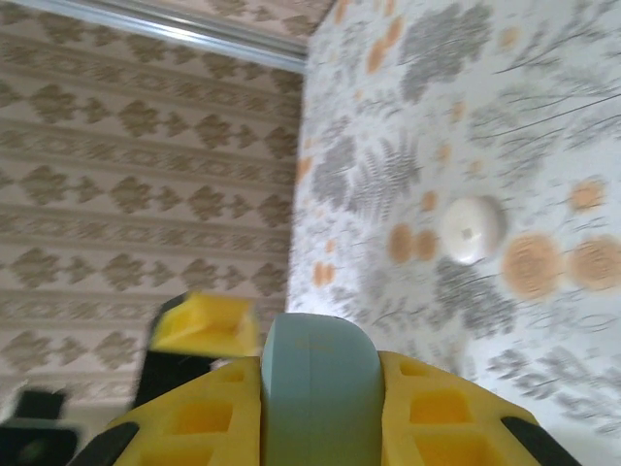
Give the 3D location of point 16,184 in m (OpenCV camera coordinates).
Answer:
(-0.499, -0.080, 0.629)

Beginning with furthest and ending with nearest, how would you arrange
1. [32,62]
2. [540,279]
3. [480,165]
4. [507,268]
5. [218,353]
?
[32,62] > [480,165] > [507,268] > [540,279] > [218,353]

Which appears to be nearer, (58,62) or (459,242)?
(459,242)

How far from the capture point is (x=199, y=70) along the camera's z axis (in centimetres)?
73.4

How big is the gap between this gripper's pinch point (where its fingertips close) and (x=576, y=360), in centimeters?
18.6

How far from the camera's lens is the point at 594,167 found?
0.206m

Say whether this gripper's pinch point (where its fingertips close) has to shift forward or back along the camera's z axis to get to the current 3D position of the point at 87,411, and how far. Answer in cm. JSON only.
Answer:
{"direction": "forward", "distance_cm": 11.6}

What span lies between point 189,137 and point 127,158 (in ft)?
0.391

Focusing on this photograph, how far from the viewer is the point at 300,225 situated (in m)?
0.674

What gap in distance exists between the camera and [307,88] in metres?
0.707

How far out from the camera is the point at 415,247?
0.352 metres

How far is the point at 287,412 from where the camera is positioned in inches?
2.68

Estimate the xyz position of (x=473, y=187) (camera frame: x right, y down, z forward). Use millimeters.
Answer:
(123, -34, 290)

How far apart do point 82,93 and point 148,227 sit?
26.1cm

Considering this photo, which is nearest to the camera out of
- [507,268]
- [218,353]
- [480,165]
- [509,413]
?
[509,413]

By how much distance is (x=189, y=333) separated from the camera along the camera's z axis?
0.180m

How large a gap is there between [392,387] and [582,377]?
7.45 inches

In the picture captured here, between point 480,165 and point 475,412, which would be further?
point 480,165

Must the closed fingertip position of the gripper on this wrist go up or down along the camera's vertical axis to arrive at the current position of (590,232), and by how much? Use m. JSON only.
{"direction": "up", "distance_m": 0.036}

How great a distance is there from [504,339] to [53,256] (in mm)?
699

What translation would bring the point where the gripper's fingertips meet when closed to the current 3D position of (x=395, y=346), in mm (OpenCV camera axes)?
(79, 75, 276)

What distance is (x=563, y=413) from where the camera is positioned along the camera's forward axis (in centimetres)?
21.0

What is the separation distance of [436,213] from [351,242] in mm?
163

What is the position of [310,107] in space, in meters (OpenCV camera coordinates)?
(-0.004, -0.224, 0.678)

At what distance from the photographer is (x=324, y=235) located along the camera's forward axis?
0.566 meters

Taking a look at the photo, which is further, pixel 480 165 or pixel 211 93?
pixel 211 93

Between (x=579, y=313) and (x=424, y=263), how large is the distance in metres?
0.141
